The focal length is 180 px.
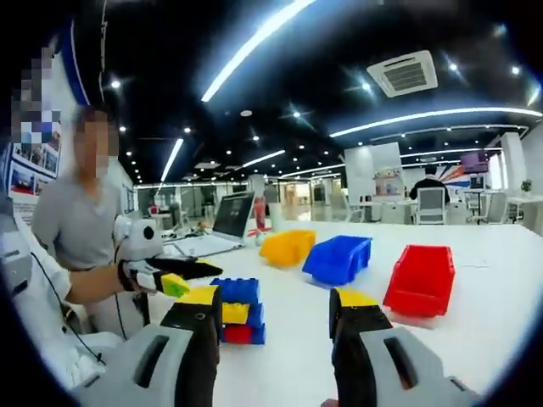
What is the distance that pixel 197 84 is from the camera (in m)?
2.072

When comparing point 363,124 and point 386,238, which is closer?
point 386,238

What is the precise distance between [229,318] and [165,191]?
617.5 cm

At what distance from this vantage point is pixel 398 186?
3198mm

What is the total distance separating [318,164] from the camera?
16.522ft

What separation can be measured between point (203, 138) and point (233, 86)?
205.7cm

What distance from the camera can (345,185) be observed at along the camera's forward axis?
16.465ft

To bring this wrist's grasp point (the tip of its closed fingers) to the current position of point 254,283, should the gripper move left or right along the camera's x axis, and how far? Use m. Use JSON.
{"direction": "left", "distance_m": 0.037}

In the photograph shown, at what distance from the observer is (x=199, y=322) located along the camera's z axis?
0.064 metres

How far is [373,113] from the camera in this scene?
9.846ft

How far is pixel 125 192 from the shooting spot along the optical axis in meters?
4.554

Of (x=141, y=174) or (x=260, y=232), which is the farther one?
(x=141, y=174)

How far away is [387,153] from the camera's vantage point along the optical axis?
343.7 cm

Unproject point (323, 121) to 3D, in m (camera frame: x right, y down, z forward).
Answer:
(1.076, -1.866, 3.591)

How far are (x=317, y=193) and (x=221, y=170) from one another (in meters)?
3.019

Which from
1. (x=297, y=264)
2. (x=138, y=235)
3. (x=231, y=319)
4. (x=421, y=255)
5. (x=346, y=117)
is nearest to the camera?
(x=231, y=319)

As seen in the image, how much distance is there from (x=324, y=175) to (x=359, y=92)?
9.282 feet

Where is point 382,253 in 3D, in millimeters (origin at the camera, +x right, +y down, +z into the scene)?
(352, 159, 501)

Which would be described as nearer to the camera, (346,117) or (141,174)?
(346,117)

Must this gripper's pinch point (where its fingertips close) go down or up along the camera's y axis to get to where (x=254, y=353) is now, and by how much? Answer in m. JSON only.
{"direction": "down", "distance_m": 0.142}

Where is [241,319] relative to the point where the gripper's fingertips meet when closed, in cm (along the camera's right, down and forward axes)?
(-5.0, 7.5, 4.4)

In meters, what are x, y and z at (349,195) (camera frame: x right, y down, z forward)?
(2.176, -0.281, 4.915)

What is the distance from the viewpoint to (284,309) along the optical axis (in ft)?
0.935

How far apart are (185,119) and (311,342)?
3.942 meters

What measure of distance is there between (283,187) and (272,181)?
0.386 m

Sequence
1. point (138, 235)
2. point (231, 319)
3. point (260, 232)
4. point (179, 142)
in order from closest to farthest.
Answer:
1. point (231, 319)
2. point (138, 235)
3. point (260, 232)
4. point (179, 142)

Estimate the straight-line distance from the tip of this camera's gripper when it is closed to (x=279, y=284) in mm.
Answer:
295
